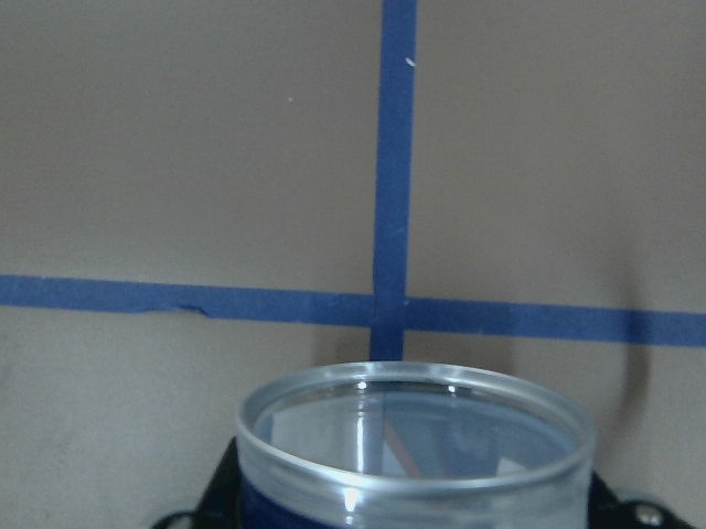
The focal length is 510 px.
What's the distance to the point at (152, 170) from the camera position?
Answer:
16 cm
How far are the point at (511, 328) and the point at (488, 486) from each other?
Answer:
5 cm
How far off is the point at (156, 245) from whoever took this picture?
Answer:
16 cm
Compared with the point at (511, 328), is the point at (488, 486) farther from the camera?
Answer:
nope
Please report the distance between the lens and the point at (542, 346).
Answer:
15 cm
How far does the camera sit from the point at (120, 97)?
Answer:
16 cm
